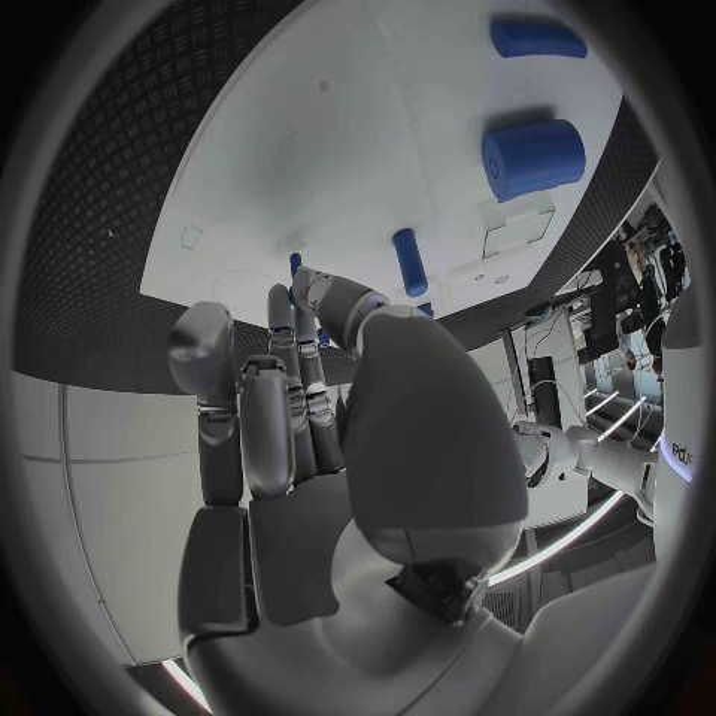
the peg at (409, 261) or the point at (531, 287) in front: peg at (409, 261)
distance from camera to the point at (369, 188) (m): 0.100
less depth (the point at (293, 191) vs the point at (415, 234)): point at (293, 191)
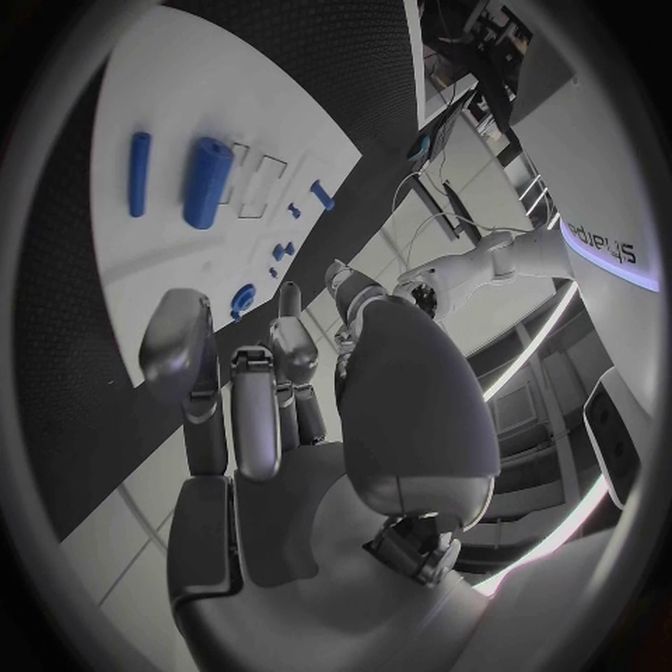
the cylinder at (207, 184) or the point at (475, 217) in front: cylinder at (207, 184)
distance from camera to the point at (291, 231) (m): 0.343
less depth (the point at (279, 154) vs the point at (339, 192)): point at (279, 154)
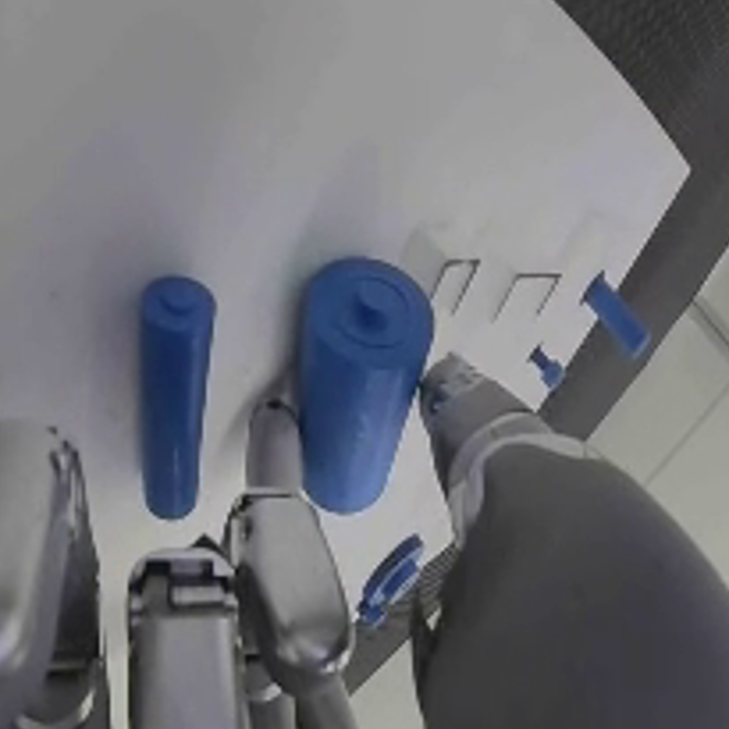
the thick blue cylinder at (357, 378) or the thinner blue rod at (176, 396) in front: thinner blue rod
distance from camera to the point at (208, 154) (m): 0.087
less depth (the point at (510, 318) vs the point at (58, 304)): point at (58, 304)
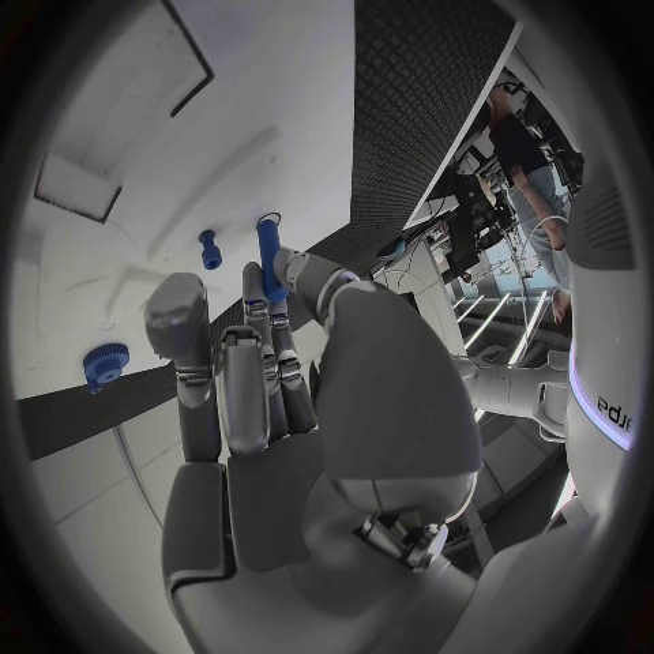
the point at (209, 221) or the point at (245, 131) in front: point at (245, 131)
distance from camera to the point at (236, 233) (m): 0.135
less depth (the point at (199, 192) vs the point at (237, 285)): point at (199, 192)
